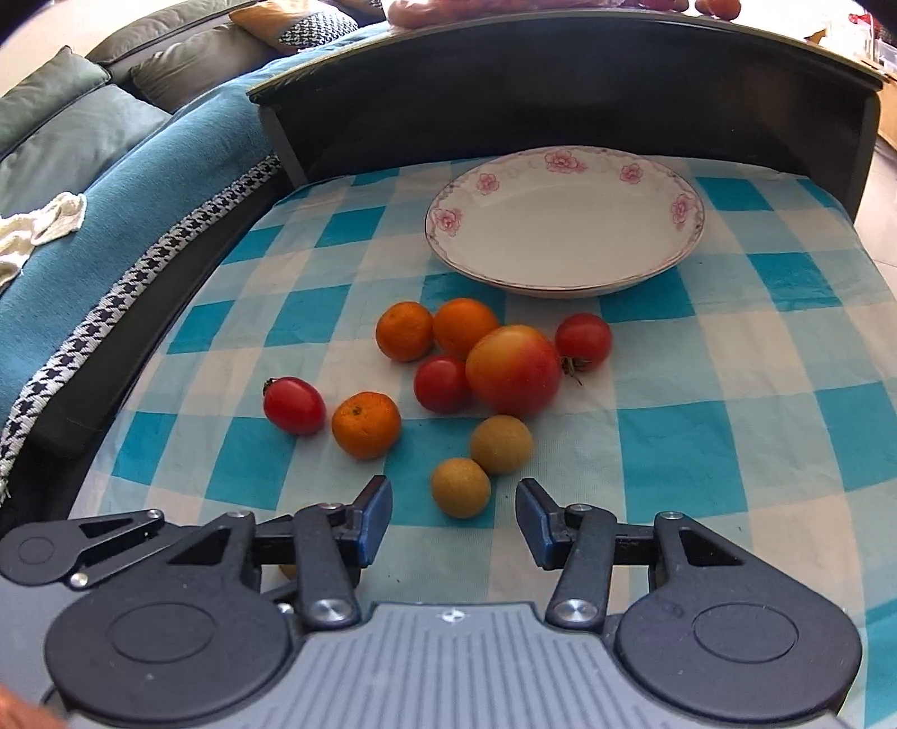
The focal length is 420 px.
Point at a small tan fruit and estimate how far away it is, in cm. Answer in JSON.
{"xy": [461, 487], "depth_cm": 16.4}
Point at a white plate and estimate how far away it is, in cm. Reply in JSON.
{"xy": [567, 169], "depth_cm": 28.9}
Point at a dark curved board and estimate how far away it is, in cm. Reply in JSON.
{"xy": [561, 84], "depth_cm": 27.8}
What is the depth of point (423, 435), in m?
0.204
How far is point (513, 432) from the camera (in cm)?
17.1
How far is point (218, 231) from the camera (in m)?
0.380
